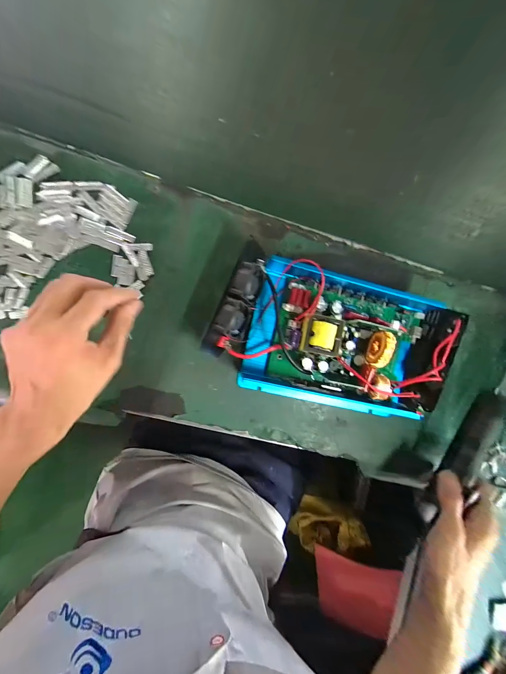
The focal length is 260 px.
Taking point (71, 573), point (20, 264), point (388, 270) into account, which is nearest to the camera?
point (71, 573)

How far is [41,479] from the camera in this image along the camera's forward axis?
97.4 centimetres

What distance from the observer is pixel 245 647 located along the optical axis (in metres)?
0.23

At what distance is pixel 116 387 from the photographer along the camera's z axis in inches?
12.29

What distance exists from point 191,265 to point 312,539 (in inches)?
40.18

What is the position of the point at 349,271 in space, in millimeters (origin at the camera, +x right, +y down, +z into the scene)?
(134, -90, 362)

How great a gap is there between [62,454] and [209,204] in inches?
45.65

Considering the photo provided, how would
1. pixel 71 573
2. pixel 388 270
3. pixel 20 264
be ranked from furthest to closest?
pixel 388 270 → pixel 20 264 → pixel 71 573

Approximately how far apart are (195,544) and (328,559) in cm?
79.4

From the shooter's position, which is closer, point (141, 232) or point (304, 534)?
point (141, 232)

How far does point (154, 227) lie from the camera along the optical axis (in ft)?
1.03

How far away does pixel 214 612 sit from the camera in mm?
248

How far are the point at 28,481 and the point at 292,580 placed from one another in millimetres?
1005

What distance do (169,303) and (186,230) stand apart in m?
0.09

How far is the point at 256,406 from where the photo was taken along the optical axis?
1.107 feet

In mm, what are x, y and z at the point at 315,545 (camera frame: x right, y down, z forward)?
(216, 719, 904)

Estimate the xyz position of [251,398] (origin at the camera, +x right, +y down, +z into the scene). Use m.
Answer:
(-0.001, 0.079, 0.335)

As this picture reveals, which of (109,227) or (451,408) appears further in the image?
(451,408)

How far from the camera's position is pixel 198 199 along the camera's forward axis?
324 mm

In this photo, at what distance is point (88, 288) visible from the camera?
225 millimetres

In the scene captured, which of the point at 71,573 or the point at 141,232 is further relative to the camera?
the point at 141,232

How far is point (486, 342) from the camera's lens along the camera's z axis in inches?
15.37

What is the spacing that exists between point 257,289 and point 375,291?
0.474 feet
